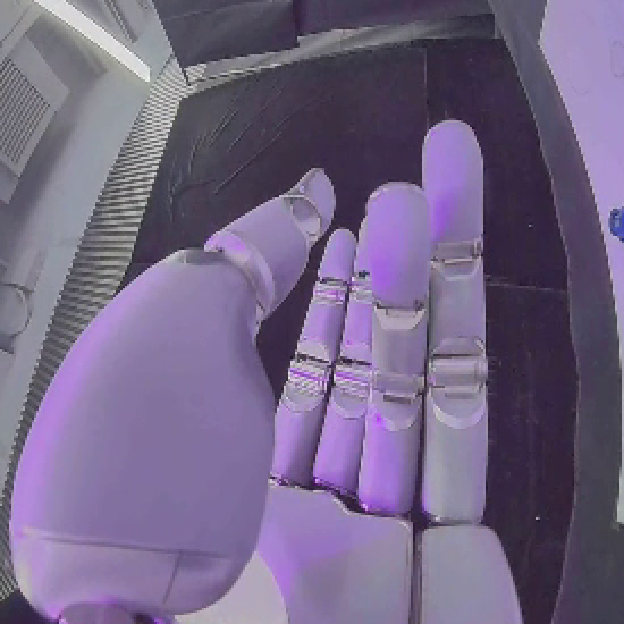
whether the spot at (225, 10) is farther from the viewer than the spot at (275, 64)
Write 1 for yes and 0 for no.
0
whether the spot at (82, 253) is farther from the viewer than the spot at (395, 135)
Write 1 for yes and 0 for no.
1
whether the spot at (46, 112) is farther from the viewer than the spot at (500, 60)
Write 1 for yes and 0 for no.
1
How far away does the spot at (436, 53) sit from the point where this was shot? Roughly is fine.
Roughly 0.94 meters from the viewpoint.
